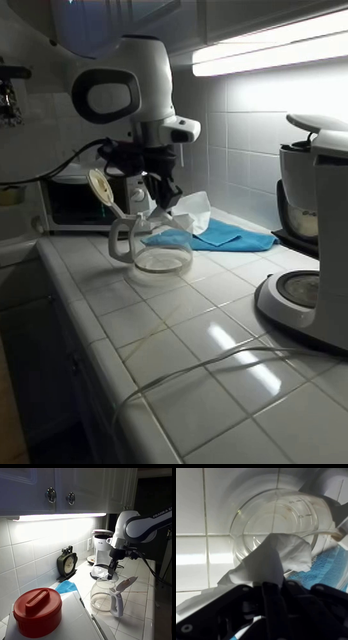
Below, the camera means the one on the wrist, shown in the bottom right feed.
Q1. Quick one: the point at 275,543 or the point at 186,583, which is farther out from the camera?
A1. Seen from the camera, of the point at 186,583 and the point at 275,543 the further one is the point at 186,583.

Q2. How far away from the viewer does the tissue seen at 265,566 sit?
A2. In this image, the depth of the tissue seen at 265,566 is roughly 5.8 inches.

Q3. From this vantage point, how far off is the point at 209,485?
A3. Along the camera's viewing axis, the point at 209,485 is 9.9 inches out.

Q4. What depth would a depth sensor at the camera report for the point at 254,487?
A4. From the viewpoint of this photo, the point at 254,487 is 10.6 inches away.

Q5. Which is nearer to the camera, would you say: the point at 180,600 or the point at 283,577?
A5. Weighing the point at 180,600 against the point at 283,577 for camera distance, the nearer is the point at 283,577.

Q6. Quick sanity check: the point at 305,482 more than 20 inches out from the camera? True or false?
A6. False.

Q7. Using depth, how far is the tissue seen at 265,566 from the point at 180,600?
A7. The distance from the tissue seen at 265,566 to the point at 180,600 is 10.1 inches.

